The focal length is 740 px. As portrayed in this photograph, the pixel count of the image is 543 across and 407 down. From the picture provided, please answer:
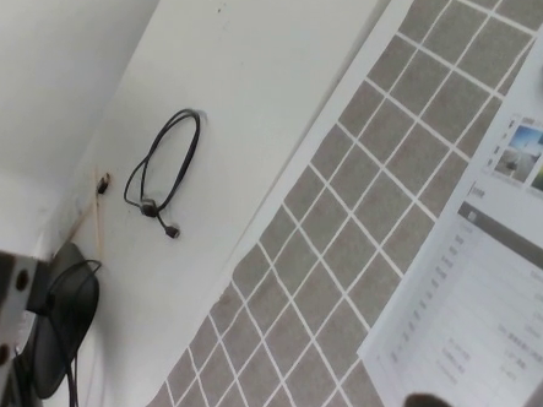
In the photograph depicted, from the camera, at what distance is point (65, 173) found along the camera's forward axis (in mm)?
1244

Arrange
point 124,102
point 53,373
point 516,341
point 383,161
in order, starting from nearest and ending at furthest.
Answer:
point 516,341 < point 383,161 < point 53,373 < point 124,102

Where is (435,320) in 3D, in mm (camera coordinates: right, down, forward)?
(90, 64, 404)

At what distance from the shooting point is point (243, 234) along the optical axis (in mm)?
647

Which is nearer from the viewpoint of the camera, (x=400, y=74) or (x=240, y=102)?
(x=400, y=74)

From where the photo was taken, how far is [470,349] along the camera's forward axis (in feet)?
1.226

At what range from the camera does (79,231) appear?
1.092 meters

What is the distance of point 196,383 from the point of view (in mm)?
613

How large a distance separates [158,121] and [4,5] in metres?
0.333

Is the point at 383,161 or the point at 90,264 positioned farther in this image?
the point at 90,264

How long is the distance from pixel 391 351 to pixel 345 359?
0.137ft

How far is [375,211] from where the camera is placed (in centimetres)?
49.0

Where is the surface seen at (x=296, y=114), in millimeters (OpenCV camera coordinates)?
(21, -76, 642)

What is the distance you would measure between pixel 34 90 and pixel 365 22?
2.353 ft

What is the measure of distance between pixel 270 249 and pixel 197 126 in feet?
0.889

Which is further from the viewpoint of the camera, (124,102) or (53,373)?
(124,102)

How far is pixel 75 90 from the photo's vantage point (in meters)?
1.184

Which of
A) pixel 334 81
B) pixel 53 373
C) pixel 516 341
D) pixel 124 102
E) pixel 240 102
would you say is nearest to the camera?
pixel 516 341

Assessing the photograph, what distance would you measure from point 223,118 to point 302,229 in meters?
0.250

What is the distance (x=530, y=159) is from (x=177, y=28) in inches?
27.89

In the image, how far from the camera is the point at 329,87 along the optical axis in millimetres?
610

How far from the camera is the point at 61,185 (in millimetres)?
1247

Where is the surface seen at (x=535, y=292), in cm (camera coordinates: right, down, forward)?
(12.4, 4.2, 35.0)
